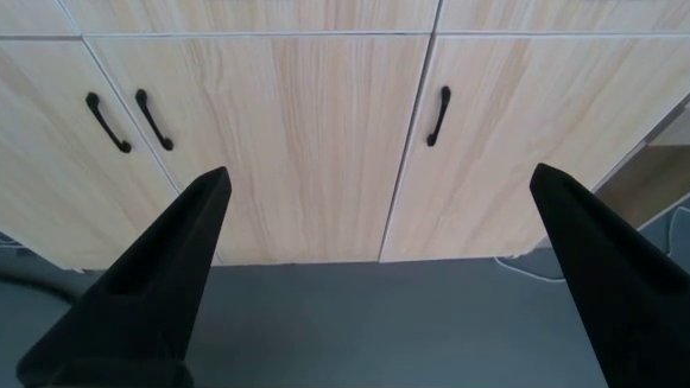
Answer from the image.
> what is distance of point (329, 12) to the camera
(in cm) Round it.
roughly 50 cm
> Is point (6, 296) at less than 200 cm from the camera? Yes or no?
yes
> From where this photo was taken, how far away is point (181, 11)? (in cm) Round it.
roughly 48 cm
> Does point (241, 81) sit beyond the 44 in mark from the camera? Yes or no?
no
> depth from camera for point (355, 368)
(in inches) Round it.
roughly 42 in
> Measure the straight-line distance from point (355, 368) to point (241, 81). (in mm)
roughly 840 mm
